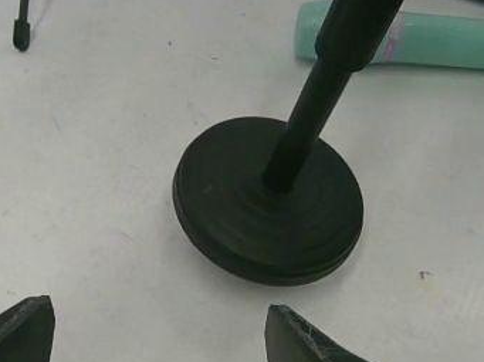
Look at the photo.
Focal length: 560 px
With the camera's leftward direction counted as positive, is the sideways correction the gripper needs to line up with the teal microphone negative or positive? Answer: negative
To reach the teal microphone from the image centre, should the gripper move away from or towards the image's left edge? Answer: away from
